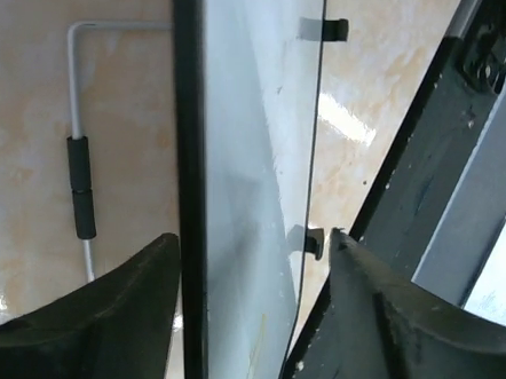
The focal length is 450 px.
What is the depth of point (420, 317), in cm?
7.8
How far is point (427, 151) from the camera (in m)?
0.43
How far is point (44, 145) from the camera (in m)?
0.22
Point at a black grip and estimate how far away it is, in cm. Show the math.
Pixel: (79, 163)
Endpoints: (77, 140), (85, 240)
Size in the image = √((85 − 77)² + (240 − 140)²) = 100 px
Physical size ≈ 5.5 cm
Distance = focal length × physical size / size in the image = 450 × 5.5 / 100 = 24.8 cm
